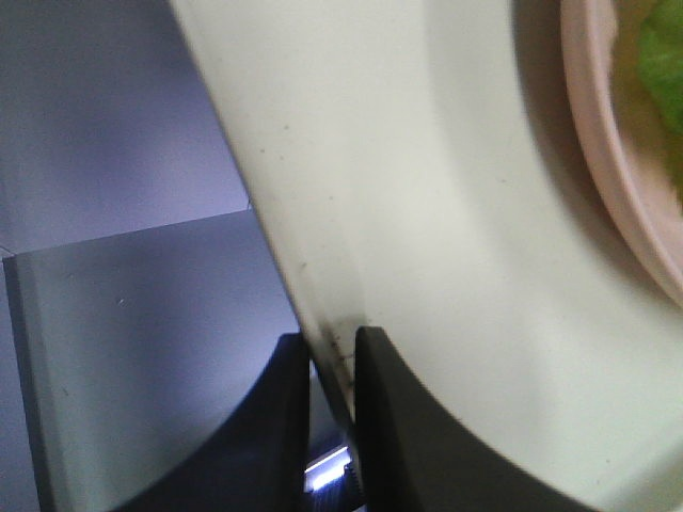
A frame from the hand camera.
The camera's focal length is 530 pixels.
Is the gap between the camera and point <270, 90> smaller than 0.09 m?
no

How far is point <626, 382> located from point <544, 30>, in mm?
approx. 109 mm

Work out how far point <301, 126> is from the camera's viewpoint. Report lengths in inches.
approx. 5.3 in

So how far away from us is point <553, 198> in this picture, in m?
approx. 0.156 m

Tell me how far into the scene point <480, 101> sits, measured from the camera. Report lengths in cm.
approx. 14.9 cm

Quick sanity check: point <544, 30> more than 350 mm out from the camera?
no

